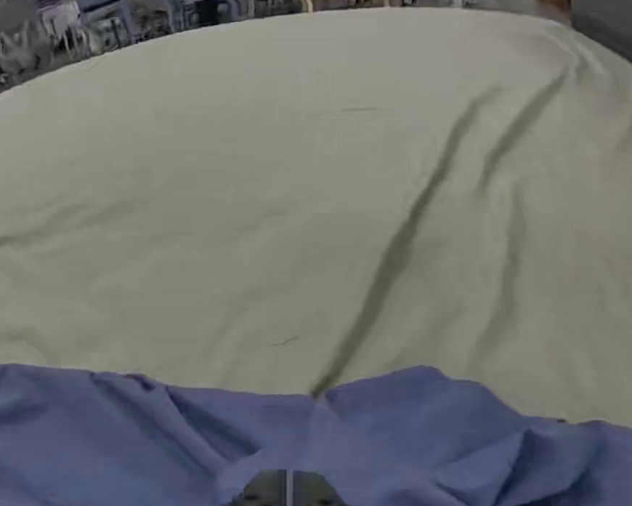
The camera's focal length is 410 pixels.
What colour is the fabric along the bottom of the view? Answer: Blue-purple
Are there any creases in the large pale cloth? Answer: Yes, several
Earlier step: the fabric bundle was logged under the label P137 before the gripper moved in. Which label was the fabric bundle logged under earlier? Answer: P137
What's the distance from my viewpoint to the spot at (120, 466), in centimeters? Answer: 19.8
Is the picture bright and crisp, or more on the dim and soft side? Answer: It is rather dim and soft, with little fine detail.
